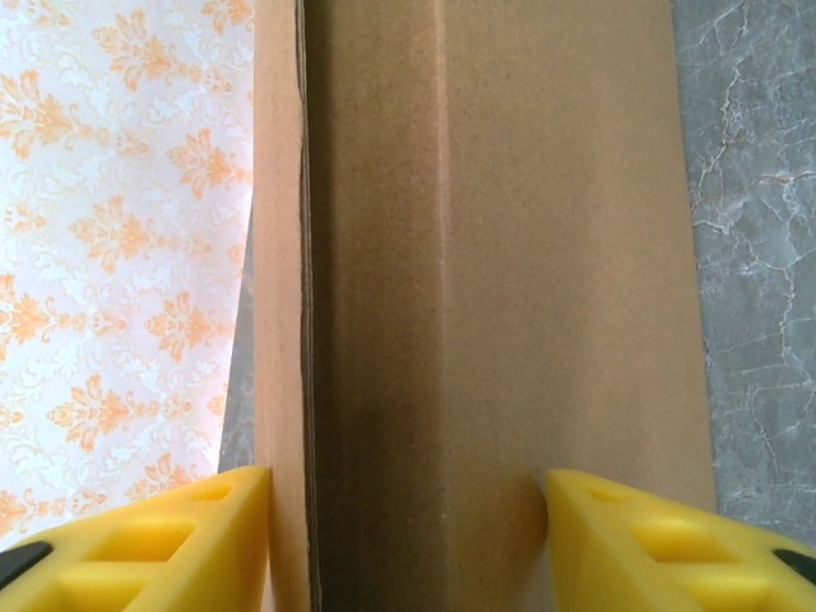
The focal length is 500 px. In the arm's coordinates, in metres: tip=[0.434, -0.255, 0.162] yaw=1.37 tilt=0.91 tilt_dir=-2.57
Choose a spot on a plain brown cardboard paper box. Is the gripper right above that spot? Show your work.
Plain brown cardboard paper box: at (500, 300)
Spot straight below the gripper: (408, 492)
Gap right in the picture ≈ 0.017 m
Gap up in the picture ≈ 0.035 m
Picture right, in the arm's axes = (cos(yaw), sin(yaw)) = (cos(1.37), sin(1.37)) = (0.199, 0.980)
Picture up, in the arm's axes = (-sin(yaw), cos(yaw)) = (-0.980, 0.199)
Move = gap right * picture right + gap up * picture up = 0.017 * (0.199, 0.980) + 0.035 * (-0.980, 0.199) = (-0.031, 0.024) m
Target = tip + move = (0.434, -0.255) + (-0.031, 0.024) = (0.403, -0.231) m
Length of the move = sqrt((-0.031)^2 + 0.024^2) = 0.039 m
Lined up (within 0.02 m)? 0.039 >= 0.02, so no
